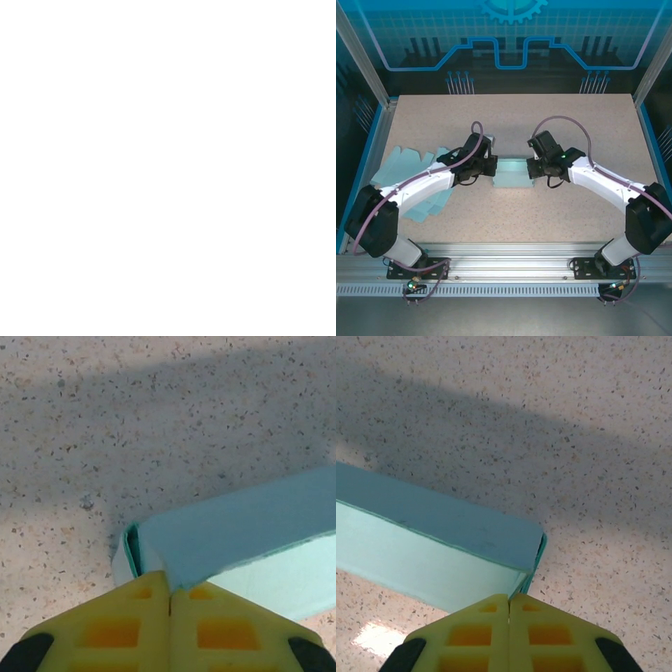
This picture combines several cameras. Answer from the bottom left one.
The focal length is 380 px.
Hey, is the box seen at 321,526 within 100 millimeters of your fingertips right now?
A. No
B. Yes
B. Yes

